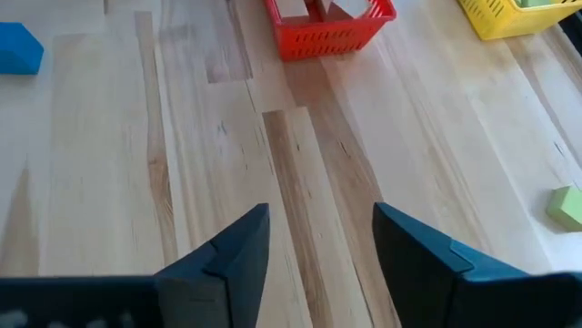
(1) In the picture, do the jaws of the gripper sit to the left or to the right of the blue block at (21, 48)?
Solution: right
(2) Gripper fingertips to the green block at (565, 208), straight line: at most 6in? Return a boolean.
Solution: false
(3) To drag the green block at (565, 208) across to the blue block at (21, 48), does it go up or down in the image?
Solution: up
